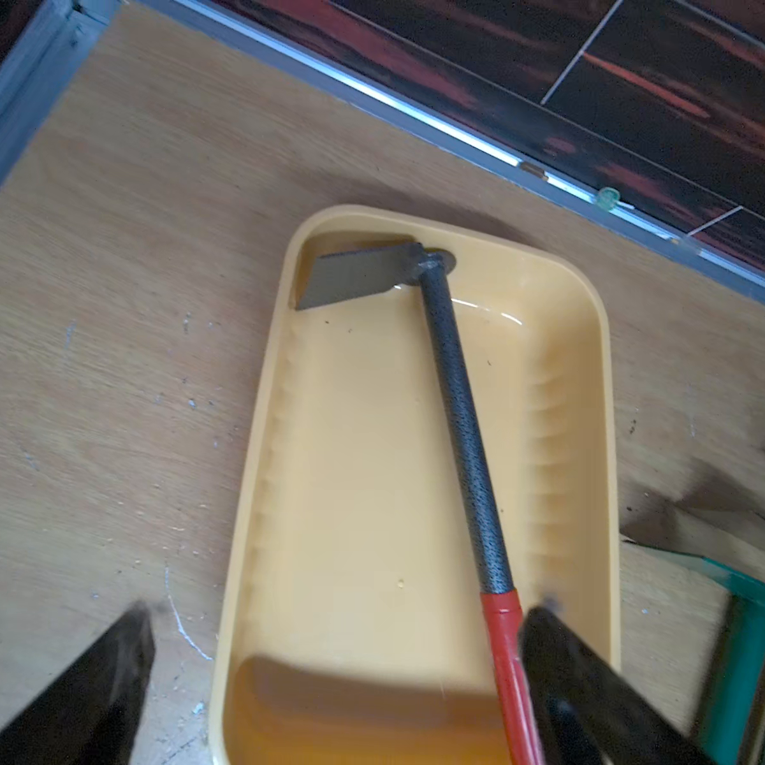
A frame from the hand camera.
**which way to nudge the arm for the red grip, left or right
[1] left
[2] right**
2

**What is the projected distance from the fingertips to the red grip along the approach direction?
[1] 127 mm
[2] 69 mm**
1

